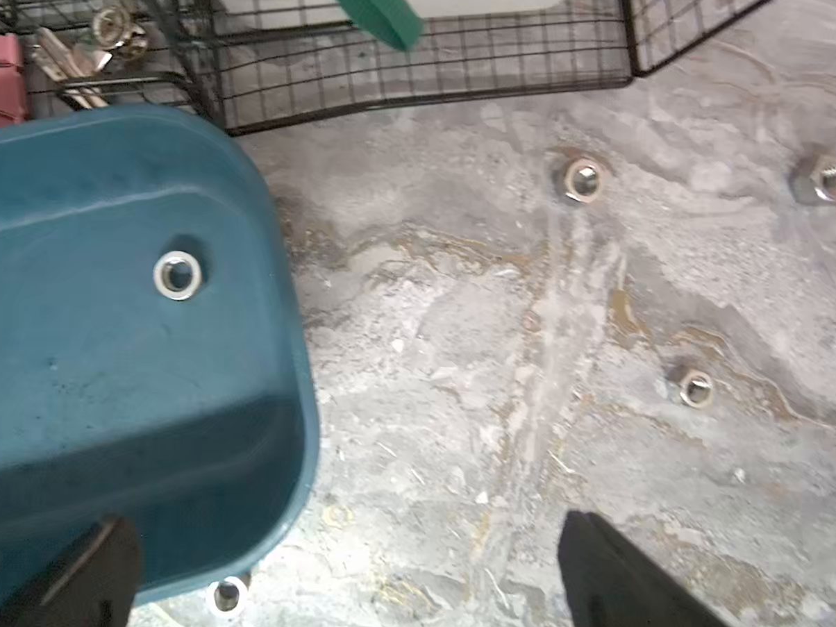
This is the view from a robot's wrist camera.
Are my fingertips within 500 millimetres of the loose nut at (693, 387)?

yep

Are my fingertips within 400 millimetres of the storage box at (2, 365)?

yep

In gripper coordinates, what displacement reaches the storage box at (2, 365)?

left: 170 millimetres, then down: 50 millimetres, then forward: 118 millimetres

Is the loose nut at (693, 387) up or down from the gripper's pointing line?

down

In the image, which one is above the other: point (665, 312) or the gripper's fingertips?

point (665, 312)

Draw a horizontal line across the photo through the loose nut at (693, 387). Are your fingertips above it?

nope

